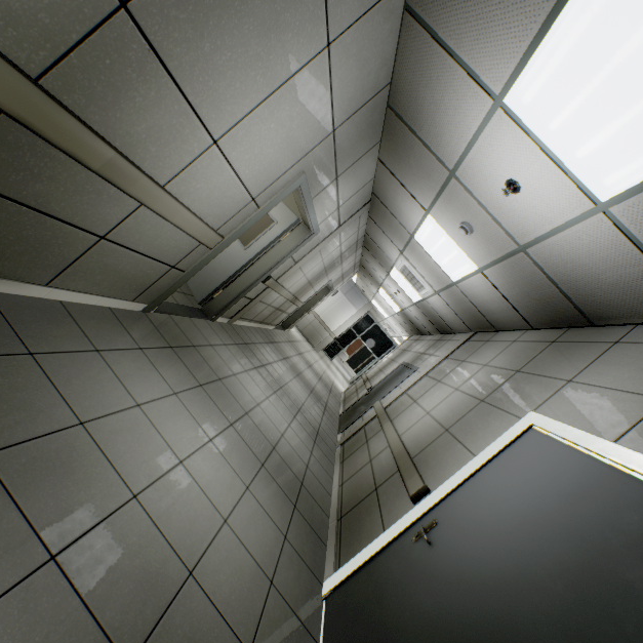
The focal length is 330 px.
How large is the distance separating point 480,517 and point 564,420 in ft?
3.00

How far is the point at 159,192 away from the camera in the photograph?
7.11 ft

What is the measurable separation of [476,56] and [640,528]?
2763 millimetres

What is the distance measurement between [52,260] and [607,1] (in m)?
3.24

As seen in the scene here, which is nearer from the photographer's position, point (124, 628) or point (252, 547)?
point (124, 628)

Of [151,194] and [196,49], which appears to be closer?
[196,49]

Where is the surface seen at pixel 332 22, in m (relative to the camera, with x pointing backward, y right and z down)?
(-2.06, 0.07, -1.89)

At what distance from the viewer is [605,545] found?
1423 mm

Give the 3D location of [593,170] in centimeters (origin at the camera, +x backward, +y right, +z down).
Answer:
(-204, 171, -95)

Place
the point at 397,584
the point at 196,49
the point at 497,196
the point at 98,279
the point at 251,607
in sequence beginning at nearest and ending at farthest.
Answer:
the point at 196,49 → the point at 251,607 → the point at 397,584 → the point at 98,279 → the point at 497,196

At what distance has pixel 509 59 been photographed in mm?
1994

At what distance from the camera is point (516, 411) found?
2.83 metres

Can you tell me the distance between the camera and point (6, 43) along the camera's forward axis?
118 cm

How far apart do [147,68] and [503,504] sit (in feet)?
10.1

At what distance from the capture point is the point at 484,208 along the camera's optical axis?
3.23 m

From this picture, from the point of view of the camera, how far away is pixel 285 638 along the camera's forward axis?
1.97 metres

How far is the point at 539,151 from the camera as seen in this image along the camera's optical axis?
7.40 feet

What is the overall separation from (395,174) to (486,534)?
3.93 meters

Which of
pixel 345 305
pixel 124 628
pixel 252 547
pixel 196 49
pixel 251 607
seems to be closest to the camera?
pixel 124 628

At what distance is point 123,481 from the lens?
5.90 ft

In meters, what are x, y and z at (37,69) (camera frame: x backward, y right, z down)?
(-1.29, -1.11, -0.99)

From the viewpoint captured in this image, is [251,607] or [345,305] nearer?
[251,607]

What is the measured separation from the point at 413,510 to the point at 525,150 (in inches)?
113
